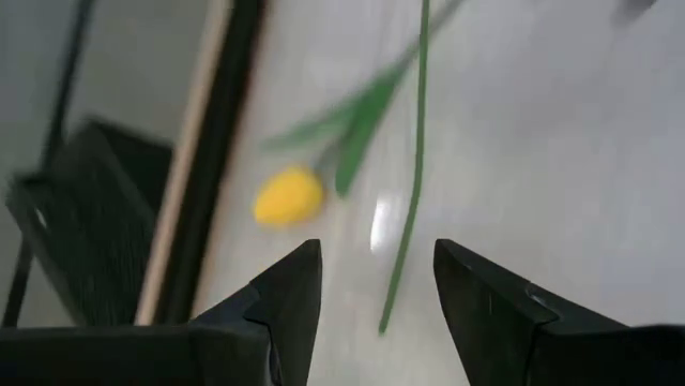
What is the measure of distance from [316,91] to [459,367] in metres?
0.218

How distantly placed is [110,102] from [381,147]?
1.454m

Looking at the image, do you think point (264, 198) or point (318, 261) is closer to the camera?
point (318, 261)

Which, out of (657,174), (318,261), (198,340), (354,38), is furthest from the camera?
(354,38)

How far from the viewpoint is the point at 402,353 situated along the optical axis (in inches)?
9.02

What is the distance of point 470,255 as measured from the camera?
0.303 feet

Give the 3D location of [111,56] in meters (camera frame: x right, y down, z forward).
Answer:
(-0.924, -0.552, 1.352)

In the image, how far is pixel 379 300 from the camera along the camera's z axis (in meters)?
0.237

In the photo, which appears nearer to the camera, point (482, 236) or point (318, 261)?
point (318, 261)

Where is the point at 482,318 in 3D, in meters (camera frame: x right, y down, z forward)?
(0.030, 0.027, 0.075)

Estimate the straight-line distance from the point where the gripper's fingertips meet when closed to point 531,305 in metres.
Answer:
0.051

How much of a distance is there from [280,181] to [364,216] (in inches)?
2.49

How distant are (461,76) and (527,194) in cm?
9.4

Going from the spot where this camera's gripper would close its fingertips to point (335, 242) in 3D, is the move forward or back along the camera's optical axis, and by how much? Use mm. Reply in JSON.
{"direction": "forward", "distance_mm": 140}

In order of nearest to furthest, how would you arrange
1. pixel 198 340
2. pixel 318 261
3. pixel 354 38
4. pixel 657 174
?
pixel 198 340, pixel 318 261, pixel 657 174, pixel 354 38

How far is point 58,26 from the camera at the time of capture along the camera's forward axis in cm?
143.6

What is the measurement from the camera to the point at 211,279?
0.265 meters

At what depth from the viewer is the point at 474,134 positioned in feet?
0.783

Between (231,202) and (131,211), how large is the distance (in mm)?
429

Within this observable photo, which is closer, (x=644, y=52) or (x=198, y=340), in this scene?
(x=198, y=340)

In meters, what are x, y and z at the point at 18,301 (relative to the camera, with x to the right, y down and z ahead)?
(-1.258, 0.405, 1.320)

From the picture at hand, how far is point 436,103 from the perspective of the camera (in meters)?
0.248

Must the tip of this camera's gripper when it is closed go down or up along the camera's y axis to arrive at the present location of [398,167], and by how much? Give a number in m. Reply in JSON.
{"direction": "up", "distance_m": 0.039}

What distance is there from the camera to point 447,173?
23.9cm

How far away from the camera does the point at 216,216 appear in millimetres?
271

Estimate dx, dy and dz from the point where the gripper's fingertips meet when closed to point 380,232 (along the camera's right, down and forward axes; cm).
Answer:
(1.4, 0.6, 13.4)

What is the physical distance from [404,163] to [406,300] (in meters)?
0.094
